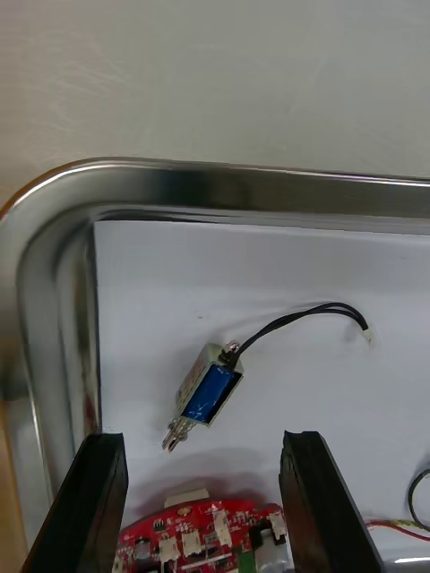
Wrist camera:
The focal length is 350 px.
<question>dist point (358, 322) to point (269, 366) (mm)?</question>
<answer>Best guess: 42 mm.</answer>
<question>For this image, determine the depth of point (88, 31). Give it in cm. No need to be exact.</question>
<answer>Roughly 10 cm from the viewpoint.</answer>
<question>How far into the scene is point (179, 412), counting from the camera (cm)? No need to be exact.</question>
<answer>Somewhere near 14 cm.</answer>
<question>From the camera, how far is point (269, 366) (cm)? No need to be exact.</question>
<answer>It's 15 cm away.</answer>
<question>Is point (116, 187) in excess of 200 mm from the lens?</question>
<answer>no</answer>
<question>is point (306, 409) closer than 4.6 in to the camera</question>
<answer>no</answer>
